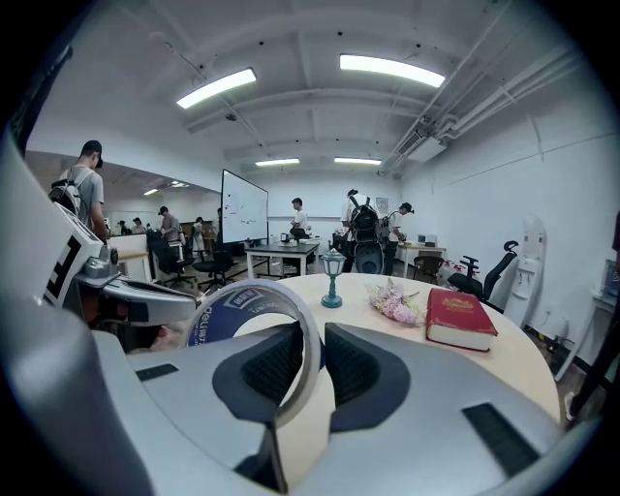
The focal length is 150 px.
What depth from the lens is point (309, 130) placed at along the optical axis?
10.087 feet

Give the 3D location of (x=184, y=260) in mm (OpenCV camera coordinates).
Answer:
(-2412, 158, 2258)

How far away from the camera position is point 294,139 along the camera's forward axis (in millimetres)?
3457

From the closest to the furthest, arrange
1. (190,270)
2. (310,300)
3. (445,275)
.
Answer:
(310,300) < (445,275) < (190,270)

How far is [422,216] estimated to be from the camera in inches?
138.10

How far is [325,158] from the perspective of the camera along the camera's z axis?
4312 millimetres

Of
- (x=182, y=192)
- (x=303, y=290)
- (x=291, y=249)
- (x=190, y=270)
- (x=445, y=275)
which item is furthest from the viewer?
(x=182, y=192)

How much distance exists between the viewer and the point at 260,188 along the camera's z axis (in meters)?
2.370

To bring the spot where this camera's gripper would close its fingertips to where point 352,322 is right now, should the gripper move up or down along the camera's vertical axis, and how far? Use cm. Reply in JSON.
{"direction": "down", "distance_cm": 15.1}

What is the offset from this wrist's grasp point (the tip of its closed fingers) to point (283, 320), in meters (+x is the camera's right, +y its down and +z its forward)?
(-0.078, 0.147, 0.295)

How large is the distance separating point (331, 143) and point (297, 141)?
0.959 m

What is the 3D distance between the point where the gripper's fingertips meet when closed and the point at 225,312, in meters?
0.066

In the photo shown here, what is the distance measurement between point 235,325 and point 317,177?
18.093 ft

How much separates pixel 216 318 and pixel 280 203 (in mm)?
5351

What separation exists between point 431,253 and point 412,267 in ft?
2.932

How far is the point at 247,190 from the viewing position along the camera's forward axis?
2012 millimetres

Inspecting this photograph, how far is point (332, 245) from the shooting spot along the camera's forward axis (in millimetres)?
4956

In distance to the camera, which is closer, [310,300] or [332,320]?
[332,320]

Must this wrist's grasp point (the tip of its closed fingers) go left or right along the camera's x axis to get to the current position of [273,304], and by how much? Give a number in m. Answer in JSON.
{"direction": "left", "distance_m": 0.025}

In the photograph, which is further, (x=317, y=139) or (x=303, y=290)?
(x=317, y=139)

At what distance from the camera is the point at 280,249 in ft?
5.980

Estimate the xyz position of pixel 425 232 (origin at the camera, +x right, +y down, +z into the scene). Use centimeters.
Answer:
(305.8, -50.7, 338.7)

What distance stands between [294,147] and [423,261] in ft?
14.336

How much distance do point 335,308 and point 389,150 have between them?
5.010 m

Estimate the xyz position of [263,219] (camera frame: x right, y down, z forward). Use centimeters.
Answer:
(-90.2, -60.1, 262.4)

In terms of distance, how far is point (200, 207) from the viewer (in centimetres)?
417.8

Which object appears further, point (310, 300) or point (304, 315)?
point (310, 300)
